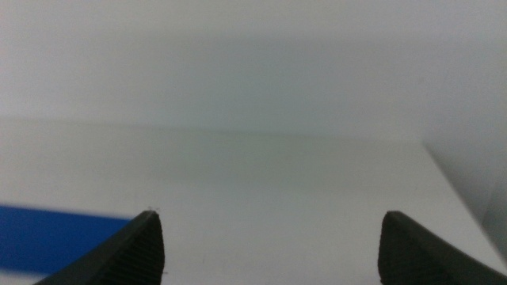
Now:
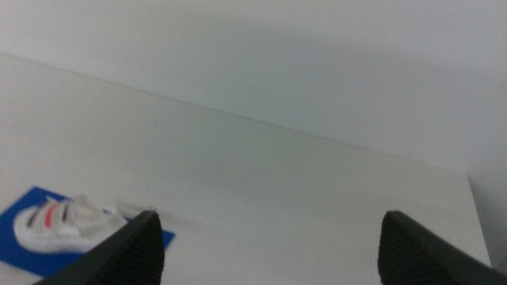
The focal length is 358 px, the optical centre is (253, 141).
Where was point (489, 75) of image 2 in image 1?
[423, 34]
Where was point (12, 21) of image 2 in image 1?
out of view
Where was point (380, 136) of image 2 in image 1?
[341, 114]
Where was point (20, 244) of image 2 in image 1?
out of view
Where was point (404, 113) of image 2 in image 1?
[357, 86]
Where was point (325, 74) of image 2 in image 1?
[278, 61]
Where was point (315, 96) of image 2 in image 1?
[273, 84]
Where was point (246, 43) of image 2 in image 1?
[199, 42]
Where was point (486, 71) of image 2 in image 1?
[418, 31]
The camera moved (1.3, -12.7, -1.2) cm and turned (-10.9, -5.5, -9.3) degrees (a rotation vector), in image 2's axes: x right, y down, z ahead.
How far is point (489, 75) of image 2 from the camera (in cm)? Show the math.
Match in image 1: (423, 34)
Lens distortion: small
Without the rotation = (423, 34) rotated by (10.9, 5.5, 9.3) degrees = (506, -17)
Parallax in y = -17 − 75 = -92 px
Pixels from centre = -17 − 141 = -158 px
Depth = (focal length × move down − pixels from centre × move ahead) / parallax = (358 × (-12.7) − (-158) × (-1.2)) / (-92) = (-4546.6 − 189.6) / (-92) = -4736.2 / (-92) = 51.5 cm
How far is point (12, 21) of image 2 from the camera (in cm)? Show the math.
Match in image 1: out of view, so can't triangulate
Depth ≈ 67.2 cm
